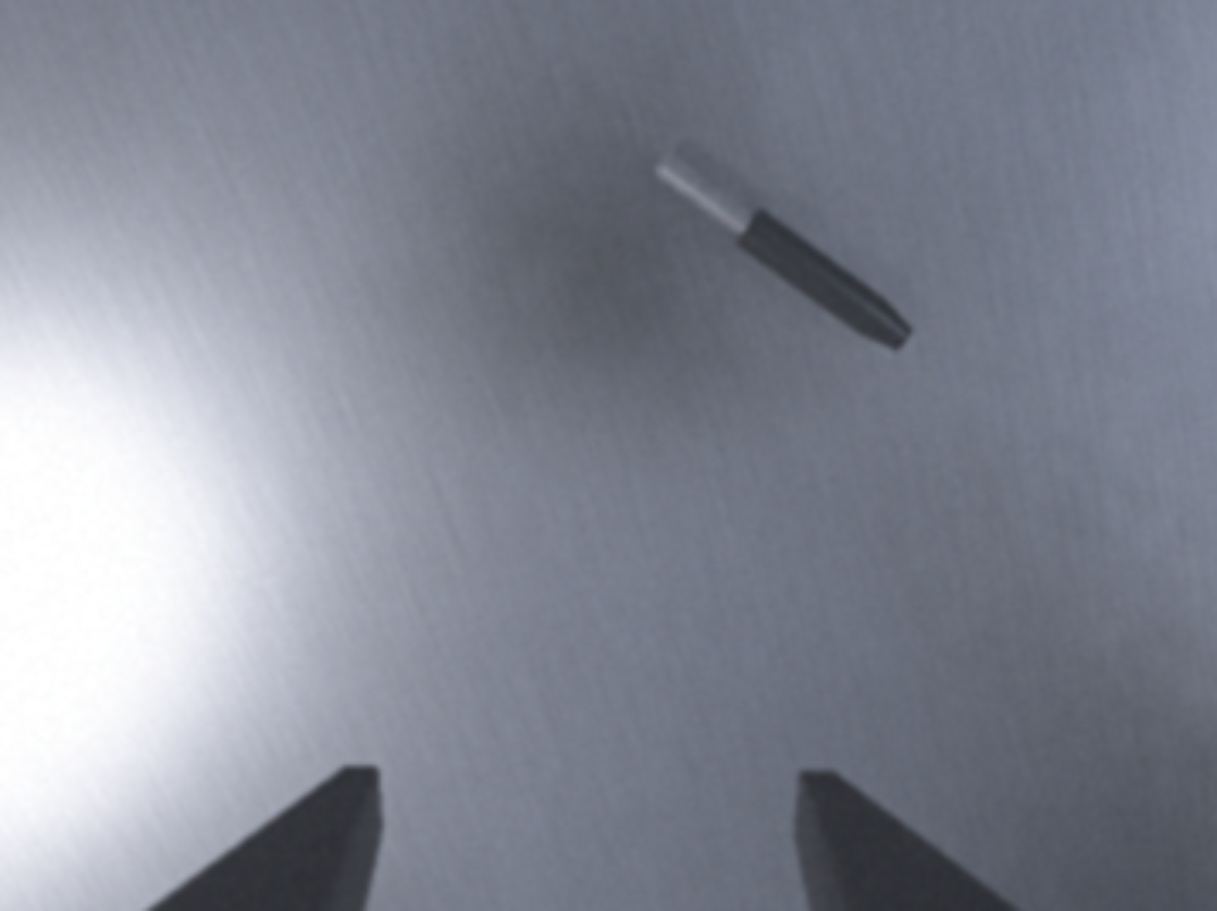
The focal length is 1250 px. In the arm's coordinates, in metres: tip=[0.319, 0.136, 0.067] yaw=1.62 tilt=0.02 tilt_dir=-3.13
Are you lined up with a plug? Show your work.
Plug: pixel (797, 260)
Going straight down, the gripper lands at: (590, 452)
Gap right in the picture ≈ 0.034 m
Gap up in the picture ≈ 0.035 m
Picture right, in the arm's axes = (cos(yaw), sin(yaw)) = (cos(1.62), sin(1.62)) = (-0.049, 0.999)
Picture up, in the arm's axes = (-sin(yaw), cos(yaw)) = (-0.999, -0.049)
Move = gap right × picture right + gap up × picture up = 0.034 × (-0.049, 0.999) + 0.035 × (-0.999, -0.049) = (-0.037, 0.032) m
Goal = tip + move = (0.319, 0.136) + (-0.037, 0.032) = (0.282, 0.168) m
Length of the move = √((-0.037)² + 0.032²) = 0.049 m
Lined up (within 0.02 m)? 0.049 ≥ 0.02, so no
